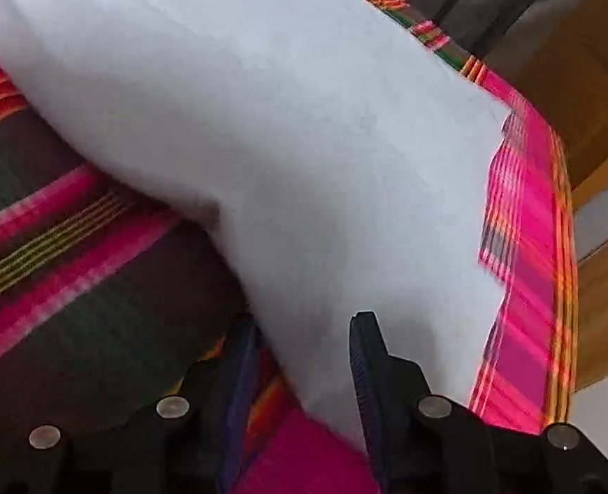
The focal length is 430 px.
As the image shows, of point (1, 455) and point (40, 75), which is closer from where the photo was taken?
point (1, 455)

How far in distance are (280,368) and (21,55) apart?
0.502 feet

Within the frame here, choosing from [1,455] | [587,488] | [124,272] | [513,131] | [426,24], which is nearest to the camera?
[587,488]

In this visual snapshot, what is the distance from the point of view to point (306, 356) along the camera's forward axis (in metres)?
0.131

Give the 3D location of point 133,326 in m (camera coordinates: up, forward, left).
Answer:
(-0.023, 0.115, 0.048)

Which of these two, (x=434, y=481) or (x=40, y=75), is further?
(x=40, y=75)

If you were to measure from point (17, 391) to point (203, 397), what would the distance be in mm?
53

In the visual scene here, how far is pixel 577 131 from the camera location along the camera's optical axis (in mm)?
760

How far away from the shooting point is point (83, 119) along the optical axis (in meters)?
0.133

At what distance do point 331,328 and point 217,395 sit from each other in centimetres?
5.5

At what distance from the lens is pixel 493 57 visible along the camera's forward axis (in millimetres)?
1449

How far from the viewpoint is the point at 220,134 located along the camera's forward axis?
0.145 metres

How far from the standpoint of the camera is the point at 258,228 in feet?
0.462

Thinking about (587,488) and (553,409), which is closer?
(587,488)

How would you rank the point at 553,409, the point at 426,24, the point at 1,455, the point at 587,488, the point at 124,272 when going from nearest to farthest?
the point at 587,488, the point at 1,455, the point at 124,272, the point at 553,409, the point at 426,24

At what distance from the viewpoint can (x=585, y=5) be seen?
109.1cm

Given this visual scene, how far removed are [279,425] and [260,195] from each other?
0.075 meters

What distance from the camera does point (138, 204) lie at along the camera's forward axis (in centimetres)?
13.8

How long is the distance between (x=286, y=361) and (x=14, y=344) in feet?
0.266

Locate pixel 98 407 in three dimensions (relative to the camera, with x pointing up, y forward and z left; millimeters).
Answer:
(-43, 98, 53)

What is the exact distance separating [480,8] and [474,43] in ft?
0.247

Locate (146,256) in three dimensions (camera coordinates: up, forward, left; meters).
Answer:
(-0.004, 0.130, 0.050)

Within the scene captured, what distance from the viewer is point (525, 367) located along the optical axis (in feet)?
0.606
